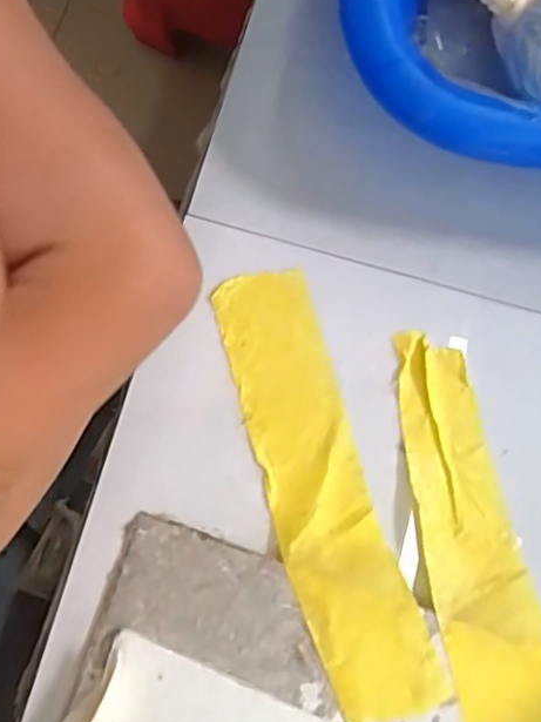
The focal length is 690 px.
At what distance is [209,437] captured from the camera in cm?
14.1

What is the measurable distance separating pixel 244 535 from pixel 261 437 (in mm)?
19

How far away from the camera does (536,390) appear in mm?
141

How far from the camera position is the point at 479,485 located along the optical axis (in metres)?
0.139

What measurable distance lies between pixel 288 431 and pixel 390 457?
0.069 ft

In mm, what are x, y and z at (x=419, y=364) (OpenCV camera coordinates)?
(31, 0, 139)

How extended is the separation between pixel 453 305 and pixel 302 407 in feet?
0.124

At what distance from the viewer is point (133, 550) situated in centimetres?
13.8

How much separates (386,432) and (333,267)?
0.035 metres

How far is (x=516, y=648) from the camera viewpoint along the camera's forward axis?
134mm

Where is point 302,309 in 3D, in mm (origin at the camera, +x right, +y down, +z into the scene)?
(7, -12, 141)

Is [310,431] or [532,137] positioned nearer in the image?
[532,137]

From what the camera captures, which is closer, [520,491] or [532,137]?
[532,137]

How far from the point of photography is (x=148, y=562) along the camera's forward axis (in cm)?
13.8

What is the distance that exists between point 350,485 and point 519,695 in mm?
47

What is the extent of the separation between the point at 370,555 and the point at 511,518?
0.029 metres

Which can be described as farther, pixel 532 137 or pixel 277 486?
pixel 277 486

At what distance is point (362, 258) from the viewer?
0.141 metres

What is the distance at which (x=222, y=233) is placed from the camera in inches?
5.61

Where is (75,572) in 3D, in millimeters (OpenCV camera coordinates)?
(-37, 39, 141)

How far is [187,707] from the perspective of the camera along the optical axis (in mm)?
133
